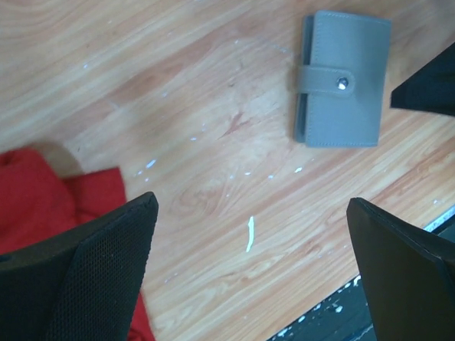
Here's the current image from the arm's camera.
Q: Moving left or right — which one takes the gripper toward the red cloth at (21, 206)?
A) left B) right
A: A
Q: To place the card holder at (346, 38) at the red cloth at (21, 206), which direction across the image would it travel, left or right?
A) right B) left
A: B
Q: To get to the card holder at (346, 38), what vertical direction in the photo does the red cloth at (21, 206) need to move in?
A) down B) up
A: B
